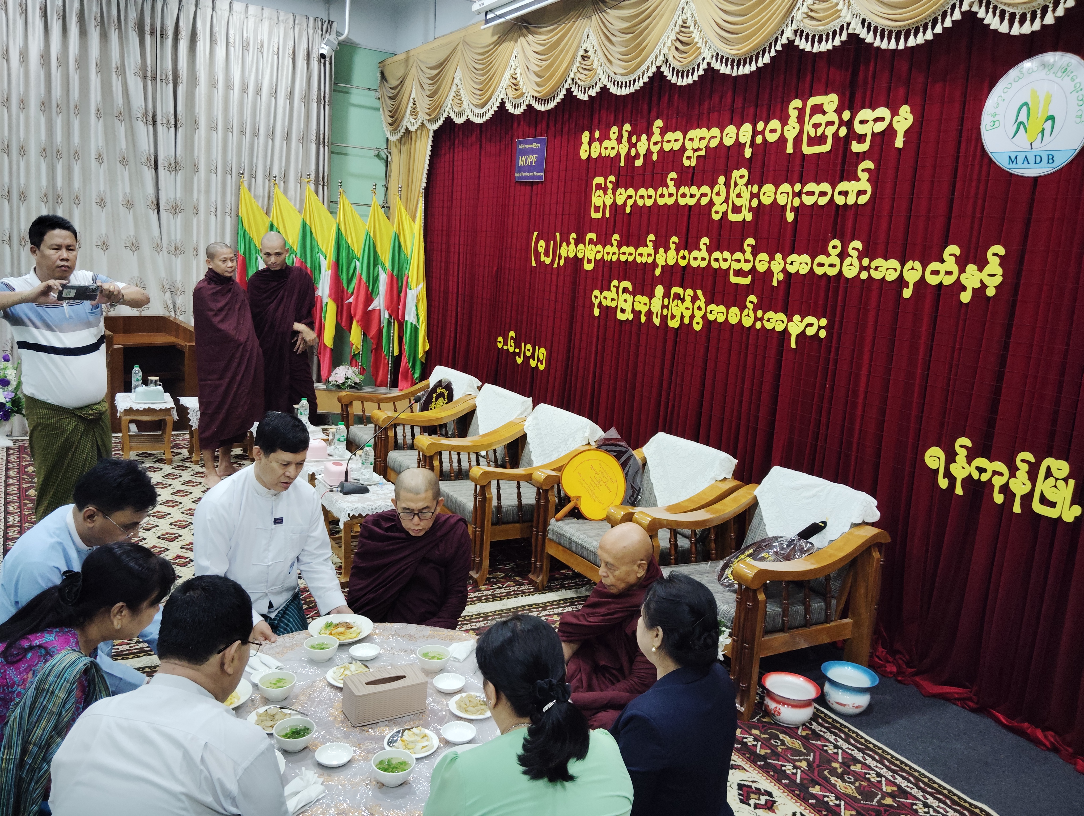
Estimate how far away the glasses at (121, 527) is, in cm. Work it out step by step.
Edge pixels: (99, 511), (142, 519)
True span ≈ 12.6 cm
Apparent span = √((142 - 99)² + (519 - 511)²) = 44 px
Focal length ≈ 880 px
Depth = focal length × true span / apparent span = 880 × 12.6 / 44 = 252.0 cm
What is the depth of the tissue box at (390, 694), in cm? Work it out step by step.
Edge pixels: (342, 703), (428, 684)
True span ≈ 26.0 cm
Apparent span = √((428 - 342)² + (703 - 684)²) = 88 px
Depth = focal length × true span / apparent span = 880 × 26.0 / 88 = 260.0 cm
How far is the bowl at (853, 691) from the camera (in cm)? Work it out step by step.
Edge pixels: (825, 683), (878, 683)
True span ≈ 21.1 cm
Apparent span = 878 - 825 = 53 px
Depth = focal length × true span / apparent span = 880 × 21.1 / 53 = 350.3 cm
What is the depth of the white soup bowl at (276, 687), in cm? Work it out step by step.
Edge pixels: (257, 681), (295, 681)
True span ≈ 11.7 cm
Apparent span = 295 - 257 = 38 px
Depth = focal length × true span / apparent span = 880 × 11.7 / 38 = 270.9 cm
